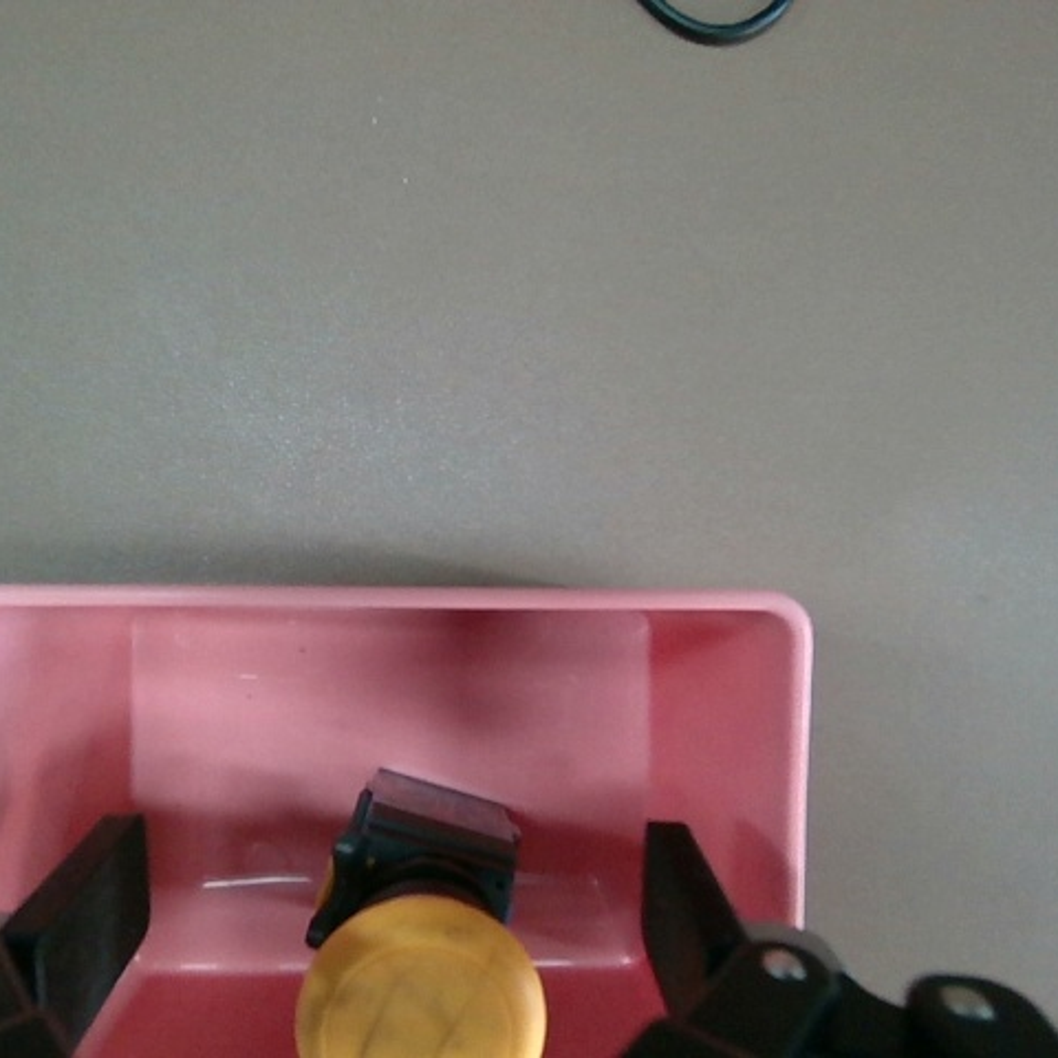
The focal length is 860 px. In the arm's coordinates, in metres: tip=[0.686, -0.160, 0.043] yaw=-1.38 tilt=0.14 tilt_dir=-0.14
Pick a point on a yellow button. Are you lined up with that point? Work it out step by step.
Yellow button: at (422, 1006)
Going straight down, the gripper lands at: (403, 842)
Gap right in the picture ~ 0.003 m
Gap up in the picture ~ -0.013 m
Picture right, in the arm's axes = (cos(yaw), sin(yaw)) = (cos(-1.38), sin(-1.38)) = (0.190, -0.982)
Picture up, in the arm's axes = (-sin(yaw), cos(yaw)) = (0.982, 0.190)
Move = gap right * picture right + gap up * picture up = 0.003 * (0.190, -0.982) + (-0.013) * (0.982, 0.190) = (-0.012, -0.005) m
New position = tip + move = (0.686, -0.160) + (-0.012, -0.005) = (0.674, -0.165) m
Distance to move = sqrt((-0.012)**2 + (-0.005)**2) = 0.013 m
Lined up (within 0.02 m)? 0.013 < 0.02, so yes
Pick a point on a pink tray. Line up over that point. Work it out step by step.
Pink tray: at (366, 602)
Going straight down, the gripper lands at: (403, 842)
Gap right in the picture ~ -0.006 m
Gap up in the picture ~ 0.047 m
Picture right, in the arm's axes = (cos(yaw), sin(yaw)) = (cos(-1.38), sin(-1.38)) = (0.190, -0.982)
Picture up, in the arm's axes = (-sin(yaw), cos(yaw)) = (0.982, 0.190)
Move = gap right * picture right + gap up * picture up = -0.006 * (0.190, -0.982) + 0.047 * (0.982, 0.190) = (0.045, 0.015) m
New position = tip + move = (0.686, -0.160) + (0.045, 0.015) = (0.731, -0.145) m
Distance to move = sqrt(0.045**2 + 0.015**2) = 0.047 m
Lined up already (within 0.02 m)? 0.047 >= 0.02, so no
